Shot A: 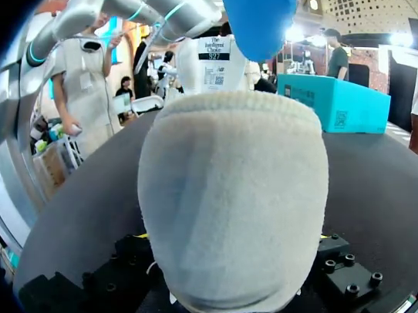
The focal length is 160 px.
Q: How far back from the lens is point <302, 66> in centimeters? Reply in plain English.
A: Looking through the camera, point <302, 66> is about 354.2 cm away.
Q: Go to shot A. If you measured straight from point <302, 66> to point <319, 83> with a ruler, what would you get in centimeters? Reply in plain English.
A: The segment joining point <302, 66> and point <319, 83> has a length of 463.2 cm.
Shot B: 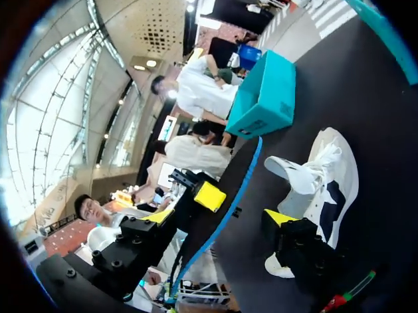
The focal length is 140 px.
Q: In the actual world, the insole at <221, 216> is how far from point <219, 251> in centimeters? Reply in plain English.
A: The insole at <221, 216> and point <219, 251> sit about 64.9 cm from each other.
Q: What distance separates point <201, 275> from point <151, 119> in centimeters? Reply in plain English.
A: The real-world distance between point <201, 275> and point <151, 119> is approximately 709.7 cm.
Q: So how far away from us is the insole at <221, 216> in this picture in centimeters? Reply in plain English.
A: The camera is separated from the insole at <221, 216> by 11.3 cm.
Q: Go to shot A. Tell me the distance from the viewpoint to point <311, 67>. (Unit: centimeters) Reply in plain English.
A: From the look of it, point <311, 67> is 333.1 cm from the camera.
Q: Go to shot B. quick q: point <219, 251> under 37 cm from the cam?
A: no
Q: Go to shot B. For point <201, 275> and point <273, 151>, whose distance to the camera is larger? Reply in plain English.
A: Looking at point <201, 275> and point <273, 151>, the one further back is point <201, 275>.
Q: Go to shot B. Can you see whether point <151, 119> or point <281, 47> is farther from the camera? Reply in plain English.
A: Of point <151, 119> and point <281, 47>, the camera is farther from point <151, 119>.
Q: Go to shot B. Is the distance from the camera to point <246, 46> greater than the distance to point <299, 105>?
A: yes
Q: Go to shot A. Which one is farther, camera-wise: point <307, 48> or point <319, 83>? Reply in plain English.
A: Of point <307, 48> and point <319, 83>, the more distant from the viewpoint is point <307, 48>.
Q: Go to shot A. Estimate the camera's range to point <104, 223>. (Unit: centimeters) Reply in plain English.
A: The z-distance from the camera to point <104, 223> is 15.8 cm.
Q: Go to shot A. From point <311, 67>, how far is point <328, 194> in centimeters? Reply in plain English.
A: Going straight from point <311, 67> to point <328, 194> covers 482.2 cm.
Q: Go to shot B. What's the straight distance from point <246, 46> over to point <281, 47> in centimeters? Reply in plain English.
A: The distance from point <246, 46> to point <281, 47> is 84.7 cm.
